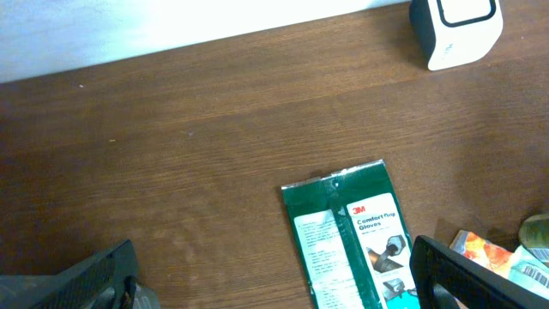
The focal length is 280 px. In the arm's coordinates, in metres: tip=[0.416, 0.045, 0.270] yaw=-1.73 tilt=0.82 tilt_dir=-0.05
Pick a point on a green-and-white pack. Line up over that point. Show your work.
Green-and-white pack: pixel (353, 243)
Spot straight below the gripper: (297, 256)
Error right in the image ≈ 0.069 m
Error up in the image ≈ 0.016 m
Image right, in the arm's axes = (cos(yaw), sin(yaw)) = (cos(-1.73), sin(-1.73)) = (-0.159, -0.987)
Image up, in the arm's axes = (-sin(yaw), cos(yaw)) = (0.987, -0.159)
Move = error right × image right + error up × image up = 0.069 × (-0.159, -0.987) + 0.016 × (0.987, -0.159) = (0.005, -0.071) m
Goal = tip + move = (0.416, 0.045) + (0.005, -0.071) = (0.421, -0.026) m
Length of the move = √(0.005² + (-0.071)²) = 0.071 m
Lined up before the move (within 0.02 m)? 0.071 ≥ 0.02, so no
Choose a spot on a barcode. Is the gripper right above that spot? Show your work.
Barcode: pixel (530, 271)
Spot straight below the gripper: (297, 256)
Error right in the image ≈ 0.256 m
Error up in the image ≈ -0.014 m
Image right, in the arm's axes = (cos(yaw), sin(yaw)) = (cos(-1.73), sin(-1.73)) = (-0.159, -0.987)
Image up, in the arm's axes = (-sin(yaw), cos(yaw)) = (0.987, -0.159)
Move = error right × image right + error up × image up = 0.256 × (-0.159, -0.987) + (-0.014) × (0.987, -0.159) = (-0.055, -0.250) m
Goal = tip + move = (0.416, 0.045) + (-0.055, -0.250) = (0.361, -0.205) m
Length of the move = √((-0.055)² + (-0.250)²) = 0.256 m
Lined up (within 0.02 m)? 0.256 ≥ 0.02, so no
